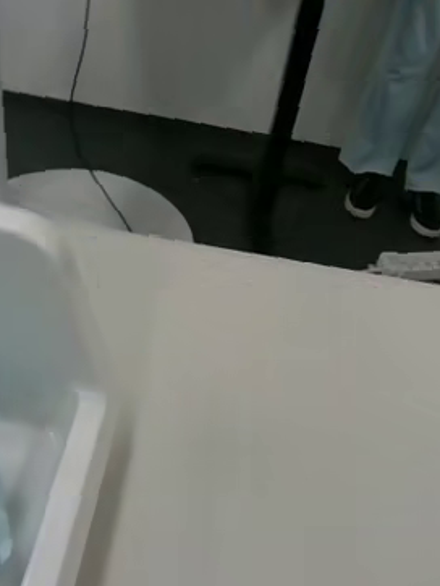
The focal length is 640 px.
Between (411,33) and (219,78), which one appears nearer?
(411,33)

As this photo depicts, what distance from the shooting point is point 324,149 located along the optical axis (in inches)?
80.55

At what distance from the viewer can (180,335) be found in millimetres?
379

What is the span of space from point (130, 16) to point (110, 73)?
18.4cm

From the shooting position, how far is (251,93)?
1921 millimetres

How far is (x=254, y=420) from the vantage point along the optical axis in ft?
1.125

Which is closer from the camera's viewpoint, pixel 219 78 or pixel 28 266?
pixel 28 266

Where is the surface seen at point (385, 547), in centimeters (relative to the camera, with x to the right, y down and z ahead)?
(7.9, 12.1, 30.1)

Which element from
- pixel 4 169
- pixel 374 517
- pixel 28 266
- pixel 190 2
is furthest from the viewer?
pixel 190 2

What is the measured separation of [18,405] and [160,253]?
0.167 metres

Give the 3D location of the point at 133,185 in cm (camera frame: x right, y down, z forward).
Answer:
(-22.8, -28.4, 167.1)

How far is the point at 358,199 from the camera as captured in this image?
1.821 metres

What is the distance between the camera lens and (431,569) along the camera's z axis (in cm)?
29.6

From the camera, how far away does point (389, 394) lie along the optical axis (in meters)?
0.371

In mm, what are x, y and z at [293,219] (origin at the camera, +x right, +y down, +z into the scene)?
(204, -205, 1763)

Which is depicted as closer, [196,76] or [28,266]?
[28,266]

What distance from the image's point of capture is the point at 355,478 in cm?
32.7

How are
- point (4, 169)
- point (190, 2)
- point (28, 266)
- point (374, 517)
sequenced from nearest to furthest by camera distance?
1. point (28, 266)
2. point (374, 517)
3. point (4, 169)
4. point (190, 2)

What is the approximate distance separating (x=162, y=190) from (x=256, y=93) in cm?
45.0

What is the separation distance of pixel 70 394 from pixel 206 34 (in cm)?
170.7

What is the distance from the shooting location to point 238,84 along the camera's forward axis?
1.906 meters

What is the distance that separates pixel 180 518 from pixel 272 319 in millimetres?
147

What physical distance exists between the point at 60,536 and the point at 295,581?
110mm
